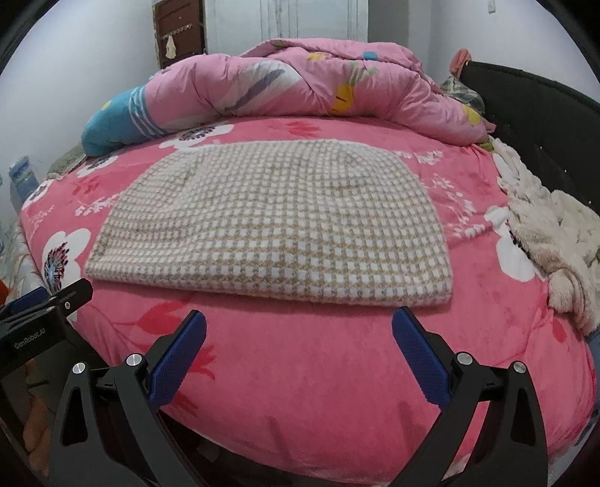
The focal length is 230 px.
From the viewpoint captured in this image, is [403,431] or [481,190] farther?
[481,190]

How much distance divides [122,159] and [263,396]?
81.1 centimetres

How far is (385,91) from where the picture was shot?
21.87 inches

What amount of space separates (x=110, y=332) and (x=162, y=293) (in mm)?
92

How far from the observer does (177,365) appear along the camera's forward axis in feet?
0.25

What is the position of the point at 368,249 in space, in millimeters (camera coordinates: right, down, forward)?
(71, 1, 221)

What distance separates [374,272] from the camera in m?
0.21

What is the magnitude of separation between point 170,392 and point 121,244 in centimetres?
27.1

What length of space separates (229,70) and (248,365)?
2.581 feet

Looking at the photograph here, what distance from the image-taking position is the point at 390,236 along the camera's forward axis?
9.13 inches

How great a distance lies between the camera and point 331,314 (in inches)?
8.06

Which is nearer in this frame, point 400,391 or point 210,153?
point 400,391

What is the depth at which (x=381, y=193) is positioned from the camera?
0.886 ft

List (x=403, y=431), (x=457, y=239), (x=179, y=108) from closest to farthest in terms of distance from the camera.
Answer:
(x=403, y=431) < (x=457, y=239) < (x=179, y=108)

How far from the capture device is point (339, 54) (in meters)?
0.59

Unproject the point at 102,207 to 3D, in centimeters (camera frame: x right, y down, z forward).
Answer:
(-40.2, -8.4, 34.7)

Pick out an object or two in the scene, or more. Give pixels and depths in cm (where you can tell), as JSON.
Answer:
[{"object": "checked beige-and-white garment", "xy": [278, 225], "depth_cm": 22.3}, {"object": "cream fleece", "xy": [555, 240]}, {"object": "bed", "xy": [319, 375], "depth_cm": 16.6}, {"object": "pink quilt", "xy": [300, 86], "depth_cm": 58.5}]

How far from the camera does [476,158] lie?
0.48 m
